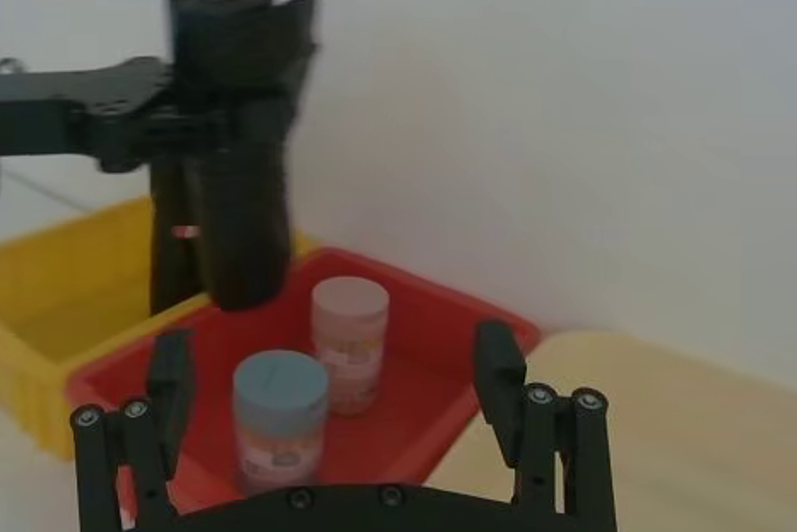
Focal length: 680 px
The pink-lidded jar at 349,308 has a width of 1.7 inches.
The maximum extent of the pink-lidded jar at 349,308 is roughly 3.5 inches.
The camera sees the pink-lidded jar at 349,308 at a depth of 16.6 inches.
